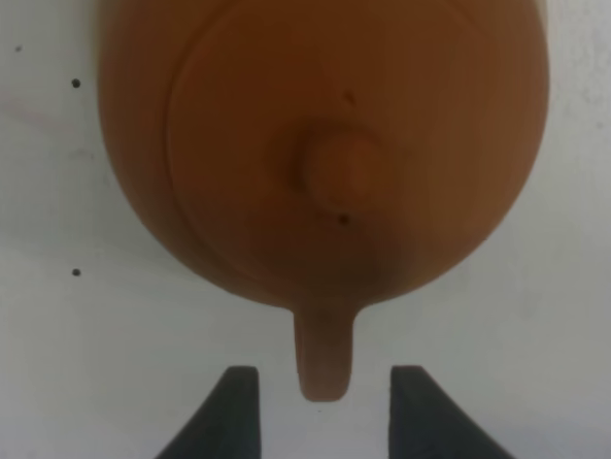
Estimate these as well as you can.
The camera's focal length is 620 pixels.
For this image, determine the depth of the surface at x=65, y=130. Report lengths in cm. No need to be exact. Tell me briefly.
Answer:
The distance between the lens and the surface at x=65, y=130 is 17cm.
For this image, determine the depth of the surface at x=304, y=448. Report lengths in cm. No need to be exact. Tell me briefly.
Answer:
The distance between the lens and the surface at x=304, y=448 is 25cm.
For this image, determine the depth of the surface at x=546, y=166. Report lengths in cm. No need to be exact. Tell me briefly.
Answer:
The distance between the lens and the surface at x=546, y=166 is 19cm.
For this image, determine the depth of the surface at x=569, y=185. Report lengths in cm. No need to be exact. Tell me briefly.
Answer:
The distance between the lens and the surface at x=569, y=185 is 19cm.
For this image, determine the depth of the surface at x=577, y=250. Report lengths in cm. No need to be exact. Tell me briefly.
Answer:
The distance between the lens and the surface at x=577, y=250 is 20cm.
